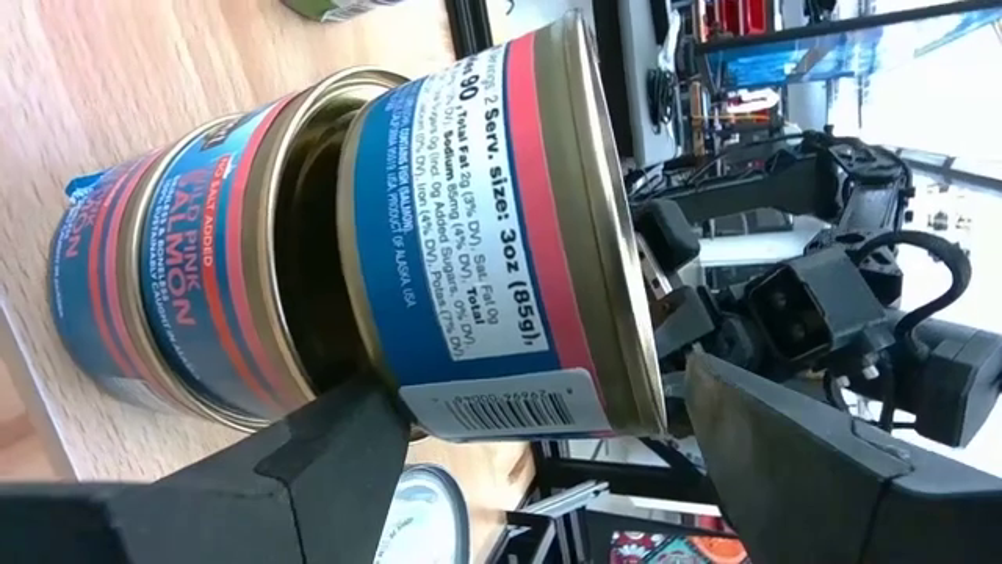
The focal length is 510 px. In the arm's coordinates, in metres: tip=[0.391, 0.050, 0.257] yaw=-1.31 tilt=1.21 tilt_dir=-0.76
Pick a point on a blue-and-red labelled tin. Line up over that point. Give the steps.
Blue-and-red labelled tin: pixel (486, 235)
Going straight down, the gripper lands at: (198, 373)
Error right in the image: about -0.042 m, ignoring height (the point only appears right of the landing spot because of the viewpoint)
Error up in the image: about 0.021 m
Image right, in the arm's axes = (cos(yaw), sin(yaw)) = (cos(-1.31), sin(-1.31)) = (0.258, -0.966)
Image up, in the arm's axes = (-sin(yaw), cos(yaw)) = (0.966, 0.258)
Move = error right * image right + error up * image up = -0.042 * (0.258, -0.966) + 0.021 * (0.966, 0.258) = (0.009, 0.046) m
Target = tip + move = (0.391, 0.050) + (0.009, 0.046) = (0.400, 0.096) m
Length of the move = sqrt(0.009^2 + 0.046^2) = 0.047 m
Lined up to begin with (within 0.02 m)? 0.047 >= 0.02, so no
